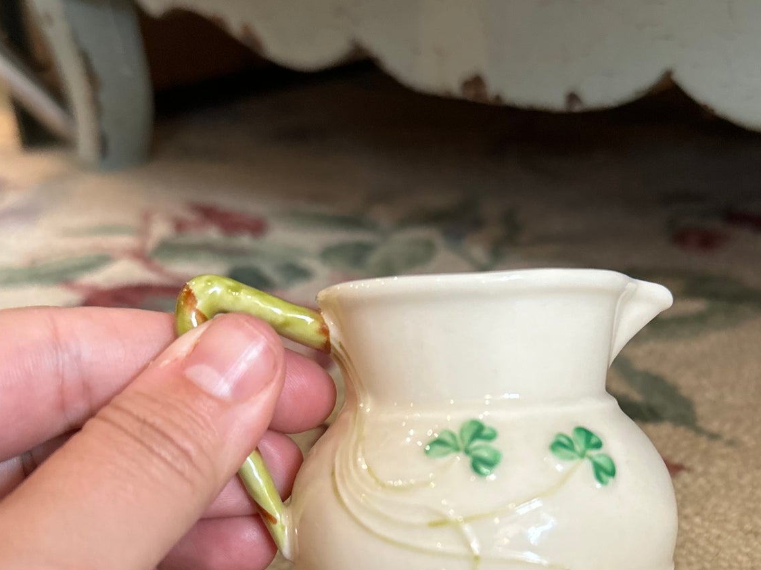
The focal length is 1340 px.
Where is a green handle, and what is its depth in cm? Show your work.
Location: (286, 325)
Edges: (236, 281), (286, 557)
Span in the image = sqrt((286 - 236)^2 + (557 - 281)^2) = 280 px
Actual span ≈ 5.4 cm
Distance from the camera = focal length * actual span / span in the image = 1340 * 5.4 / 280 = 25.8 cm
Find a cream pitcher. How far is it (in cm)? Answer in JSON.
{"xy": [469, 477], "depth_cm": 23.6}
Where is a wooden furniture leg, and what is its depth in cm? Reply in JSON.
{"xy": [84, 41], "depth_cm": 60.1}
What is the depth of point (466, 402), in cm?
24.3
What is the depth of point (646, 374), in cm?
42.4
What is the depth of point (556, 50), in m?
0.387
